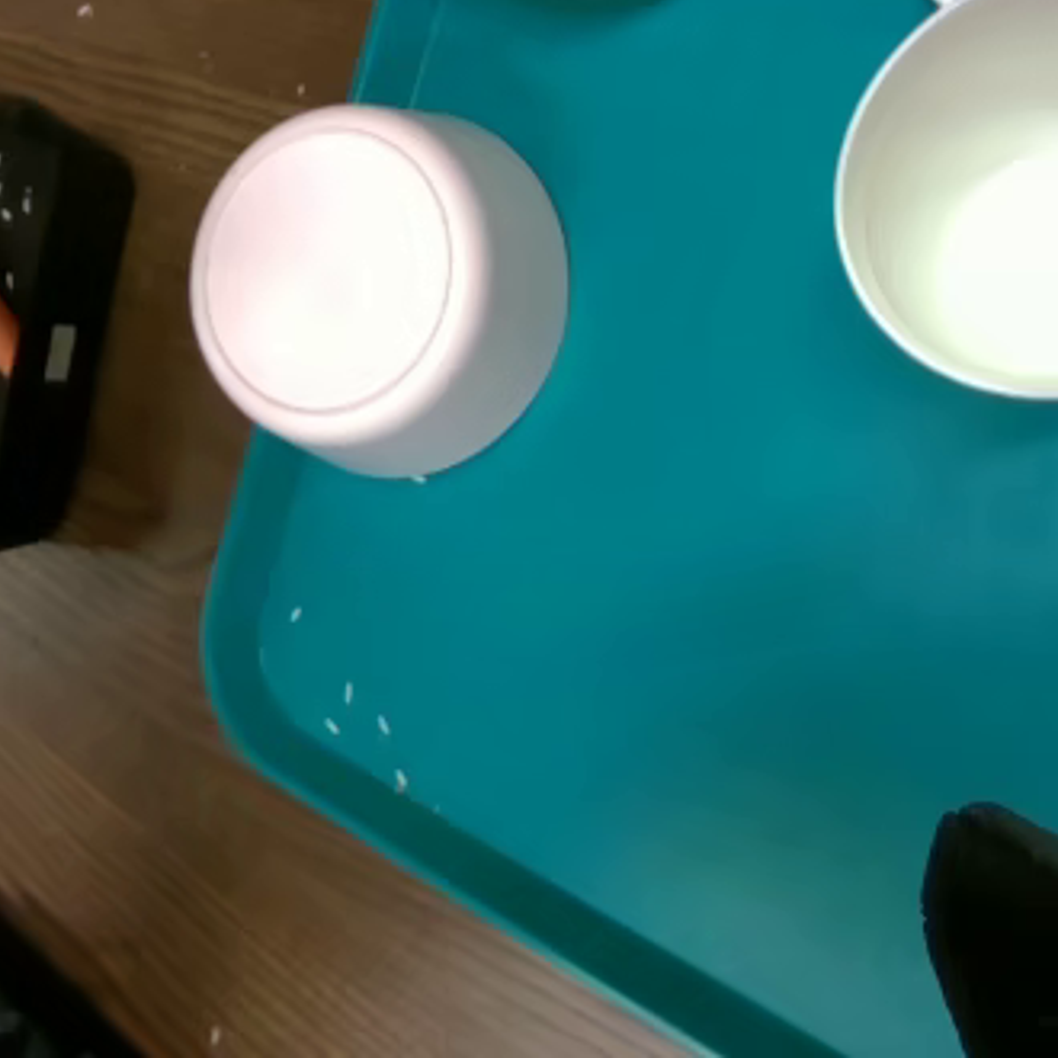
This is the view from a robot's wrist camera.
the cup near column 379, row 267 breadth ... 11.1 centimetres
